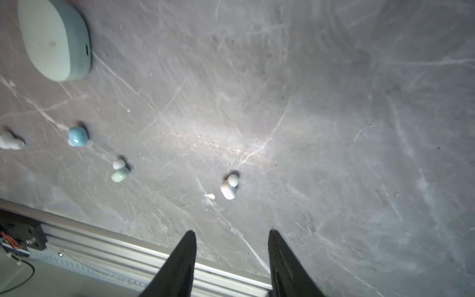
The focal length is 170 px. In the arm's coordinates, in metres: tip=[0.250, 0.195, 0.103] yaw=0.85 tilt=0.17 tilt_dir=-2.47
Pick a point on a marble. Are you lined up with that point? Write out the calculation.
Marble: pixel (319, 96)
Where the gripper would land: (244, 156)
Gap right in the image ~ 0.061 m
Gap up in the image ~ 0.061 m
Image right, in the arm's axes = (cos(yaw), sin(yaw)) = (cos(0.85), sin(0.85)) = (0.660, 0.751)
Image up, in the arm's axes = (-sin(yaw), cos(yaw)) = (-0.751, 0.660)
Move = gap right * image right + gap up * image up = 0.061 * (0.660, 0.751) + 0.061 * (-0.751, 0.660) = (-0.006, 0.086) m
Target = tip + move = (0.250, 0.195) + (-0.006, 0.086) = (0.244, 0.281) m
Distance to move = sqrt((-0.006)**2 + 0.086**2) = 0.086 m
Lined up (within 0.02 m)? 0.086 >= 0.02, so no
